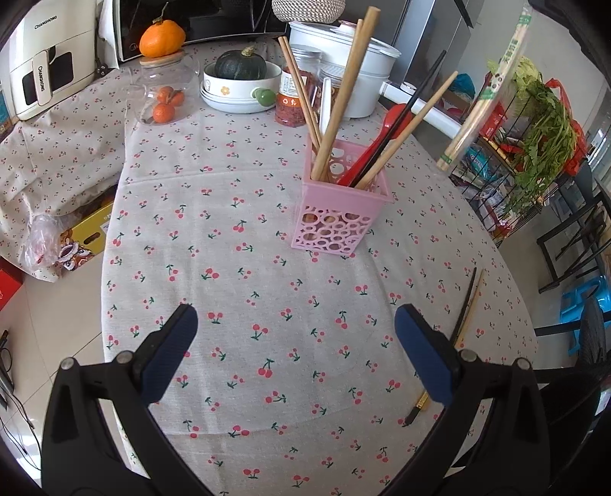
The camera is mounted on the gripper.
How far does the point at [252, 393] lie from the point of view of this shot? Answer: About 168 mm from the camera.
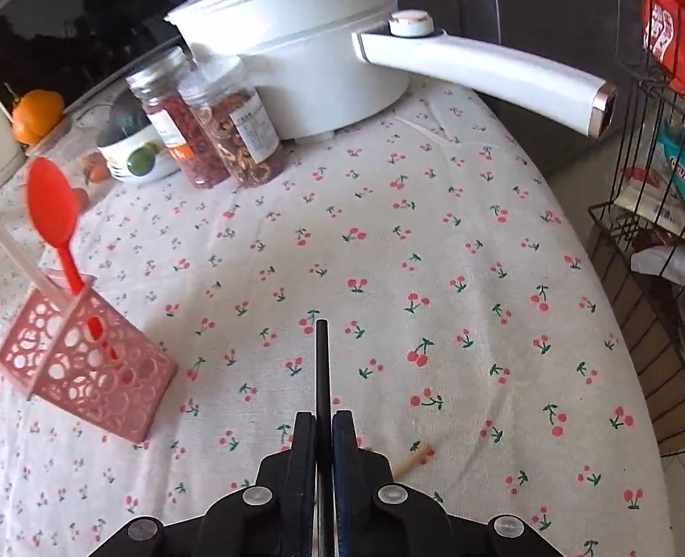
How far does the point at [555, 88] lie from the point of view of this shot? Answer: About 183 mm from the camera.
